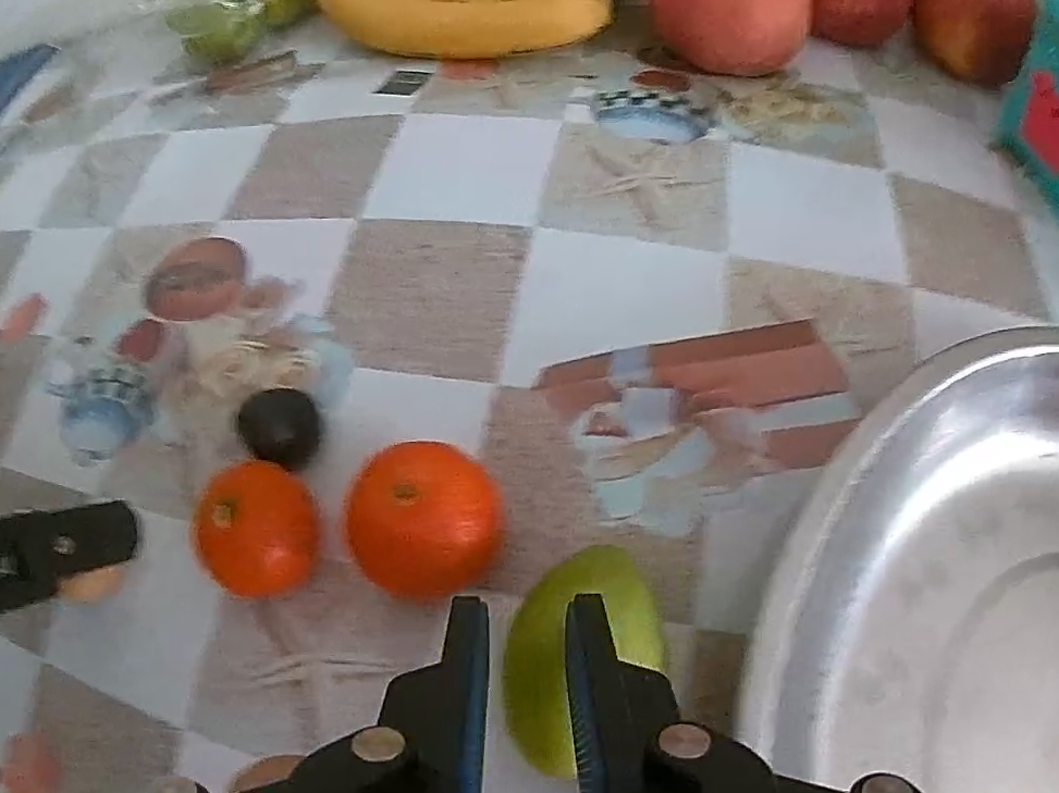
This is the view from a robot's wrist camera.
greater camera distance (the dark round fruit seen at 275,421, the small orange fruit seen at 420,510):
dark round fruit
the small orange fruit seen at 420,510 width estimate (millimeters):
38
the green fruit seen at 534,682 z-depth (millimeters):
135
